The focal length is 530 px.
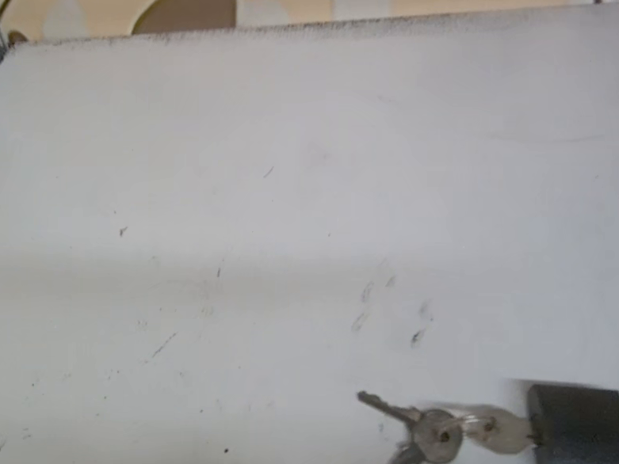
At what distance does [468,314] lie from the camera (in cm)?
24.1

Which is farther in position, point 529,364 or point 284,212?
point 284,212

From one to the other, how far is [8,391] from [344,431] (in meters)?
0.149

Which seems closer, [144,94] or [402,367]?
[402,367]

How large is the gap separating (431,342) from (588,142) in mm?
157

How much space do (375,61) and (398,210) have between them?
0.476 feet

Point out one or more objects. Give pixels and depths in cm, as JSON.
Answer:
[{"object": "key", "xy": [503, 431], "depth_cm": 20.1}]

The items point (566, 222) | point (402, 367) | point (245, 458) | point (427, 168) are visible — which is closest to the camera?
point (245, 458)

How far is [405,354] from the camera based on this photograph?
0.228 m

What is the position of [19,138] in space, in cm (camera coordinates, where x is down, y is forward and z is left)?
(-6.2, 35.3, 20.5)

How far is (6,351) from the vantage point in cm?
23.0

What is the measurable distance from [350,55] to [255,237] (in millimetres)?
180

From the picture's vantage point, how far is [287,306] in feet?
0.807

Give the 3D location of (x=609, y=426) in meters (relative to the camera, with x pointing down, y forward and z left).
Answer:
(0.063, 0.193, -0.100)

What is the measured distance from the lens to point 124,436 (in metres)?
0.201

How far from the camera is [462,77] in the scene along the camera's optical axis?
372mm

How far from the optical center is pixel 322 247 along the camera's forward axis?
0.271 metres

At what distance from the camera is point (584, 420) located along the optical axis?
19.5 centimetres
